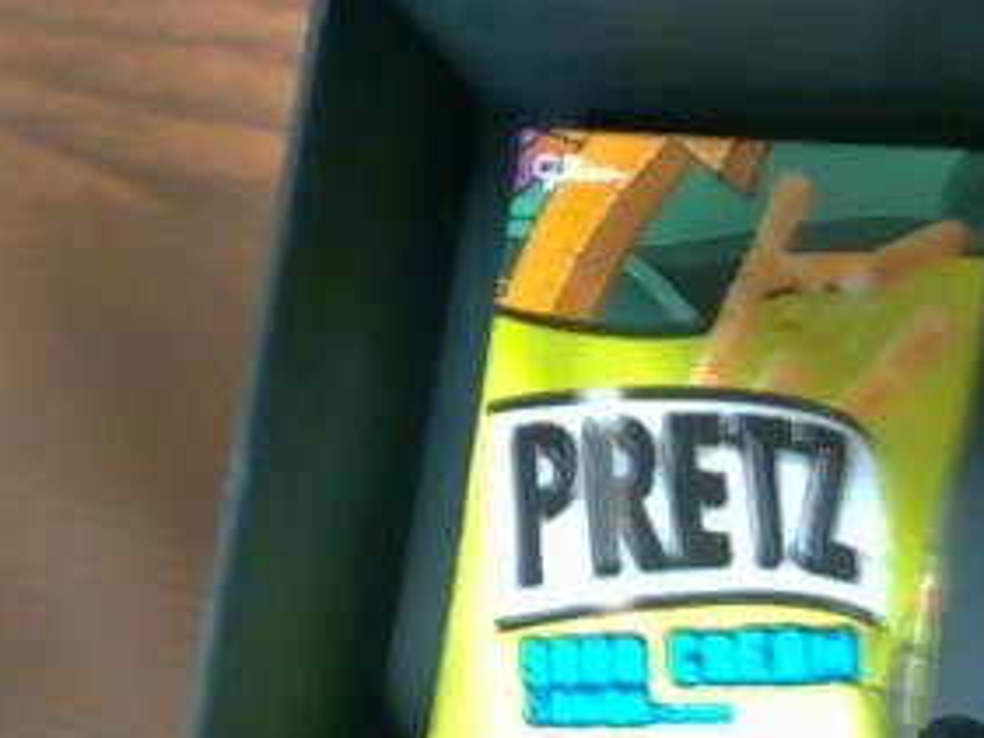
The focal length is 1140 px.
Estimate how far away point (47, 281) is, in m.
0.28
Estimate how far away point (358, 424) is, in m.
0.20
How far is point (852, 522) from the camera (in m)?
0.17
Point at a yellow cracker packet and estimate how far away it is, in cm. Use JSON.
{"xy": [751, 278], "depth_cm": 18.4}
